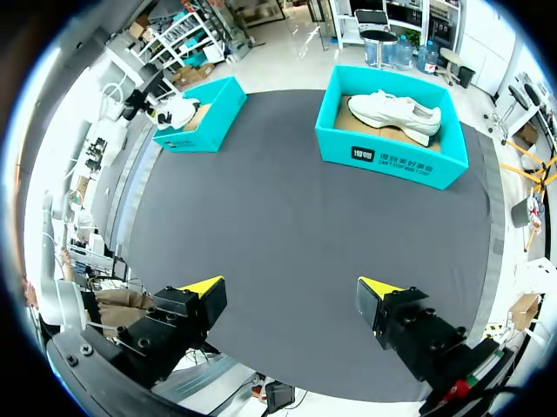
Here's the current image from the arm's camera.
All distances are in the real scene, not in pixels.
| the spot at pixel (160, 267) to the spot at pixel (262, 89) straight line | 213.1 centimetres |
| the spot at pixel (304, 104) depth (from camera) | 57.2 centimetres |
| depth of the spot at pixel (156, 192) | 69.4 centimetres |
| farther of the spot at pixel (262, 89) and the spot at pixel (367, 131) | The spot at pixel (262, 89) |
